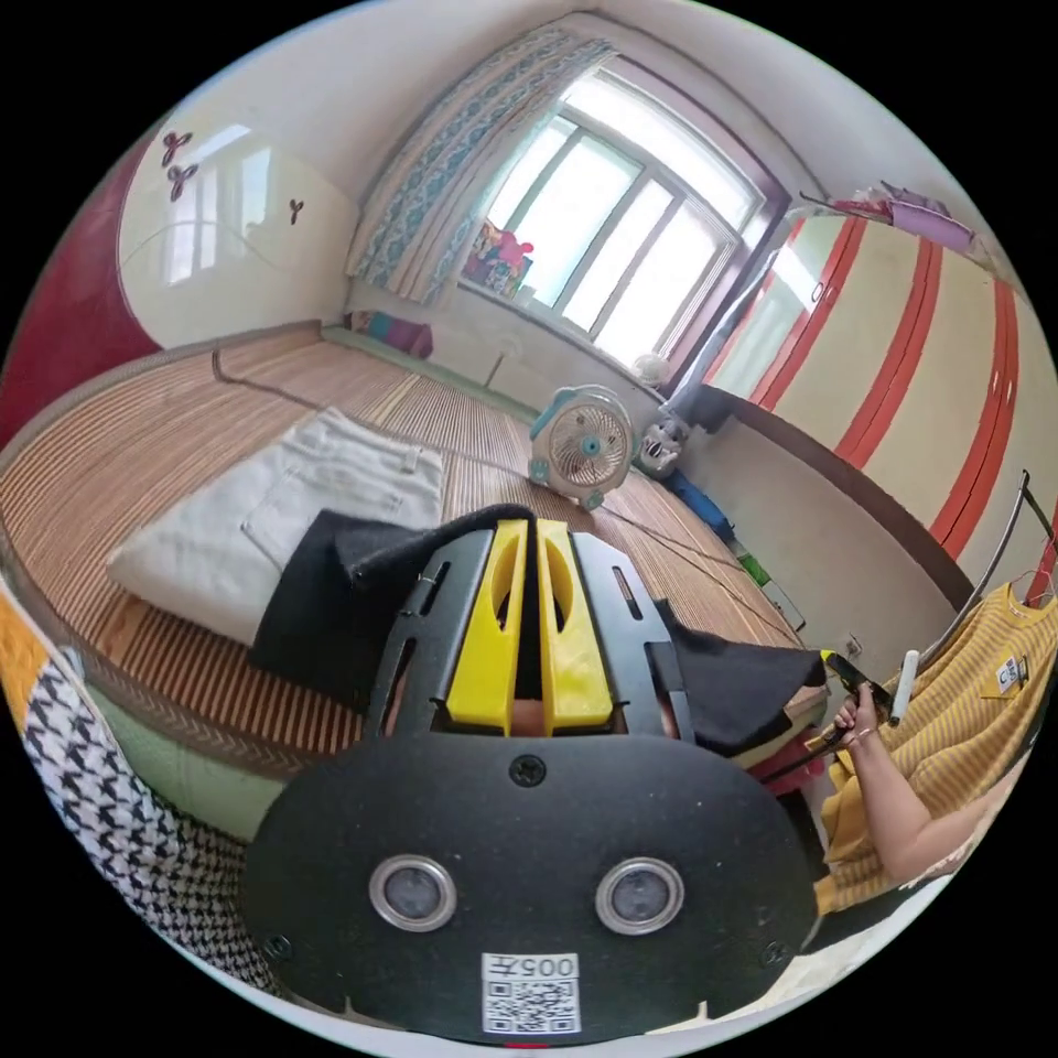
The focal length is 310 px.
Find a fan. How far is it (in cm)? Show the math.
Pixel: (585, 442)
Endpoints: (538, 418), (629, 466)
Size in pixels = √((629 - 538)² + (466 - 418)²) = 103 px
Real size ≈ 32.2 cm
Distance = focal length · real size / size in pixels = 310 · 32.2 / 103 = 96.9 cm
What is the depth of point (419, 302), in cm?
132.3
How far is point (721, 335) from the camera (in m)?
1.49
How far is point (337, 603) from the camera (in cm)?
24.2
